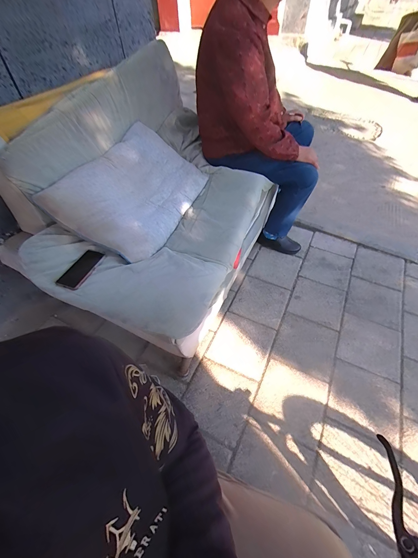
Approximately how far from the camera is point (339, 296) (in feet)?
4.142

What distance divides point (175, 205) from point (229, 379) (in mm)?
768

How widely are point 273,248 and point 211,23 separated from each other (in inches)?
40.13

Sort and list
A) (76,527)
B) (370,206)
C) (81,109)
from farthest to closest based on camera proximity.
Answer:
(370,206) → (81,109) → (76,527)

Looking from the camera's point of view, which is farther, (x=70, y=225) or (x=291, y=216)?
(x=291, y=216)

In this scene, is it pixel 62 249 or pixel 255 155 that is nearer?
pixel 62 249

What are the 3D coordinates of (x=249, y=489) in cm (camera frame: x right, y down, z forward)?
(7.7, 39.8, 47.5)

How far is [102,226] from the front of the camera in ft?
2.840

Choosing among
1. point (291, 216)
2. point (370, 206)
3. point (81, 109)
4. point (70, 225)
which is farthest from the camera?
point (370, 206)

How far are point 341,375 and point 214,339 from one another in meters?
0.537

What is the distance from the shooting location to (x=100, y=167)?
943 mm

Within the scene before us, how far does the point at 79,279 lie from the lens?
78.8 cm

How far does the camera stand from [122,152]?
1054 millimetres

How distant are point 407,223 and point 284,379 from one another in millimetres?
1410

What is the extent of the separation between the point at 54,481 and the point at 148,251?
74.4 centimetres

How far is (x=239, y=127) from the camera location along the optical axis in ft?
3.486

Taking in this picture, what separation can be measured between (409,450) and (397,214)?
1463 millimetres

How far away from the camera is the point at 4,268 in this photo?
1035mm

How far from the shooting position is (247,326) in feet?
3.836

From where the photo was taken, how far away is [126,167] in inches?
41.41

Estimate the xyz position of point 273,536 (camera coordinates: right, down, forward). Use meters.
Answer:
(0.111, 0.440, 0.430)

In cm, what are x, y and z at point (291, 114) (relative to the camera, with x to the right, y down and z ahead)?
(42.3, -84.5, 128.8)

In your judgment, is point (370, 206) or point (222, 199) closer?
point (222, 199)
